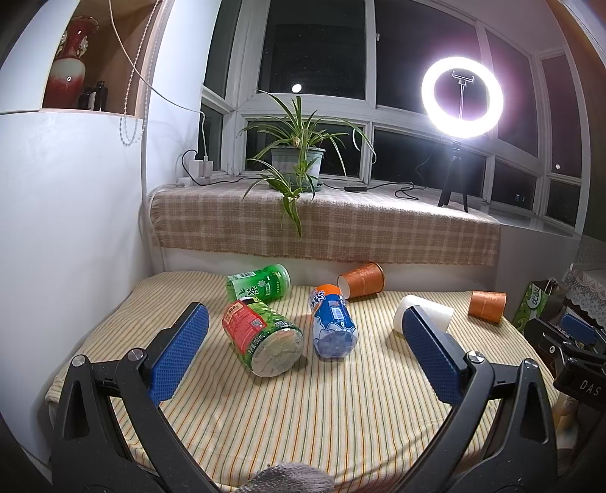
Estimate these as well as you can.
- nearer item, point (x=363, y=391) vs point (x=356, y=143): point (x=363, y=391)
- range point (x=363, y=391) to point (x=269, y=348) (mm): 140
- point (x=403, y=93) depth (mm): 1040
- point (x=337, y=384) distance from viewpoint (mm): 267
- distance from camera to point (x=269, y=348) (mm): 251
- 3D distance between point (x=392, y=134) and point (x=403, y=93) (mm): 269
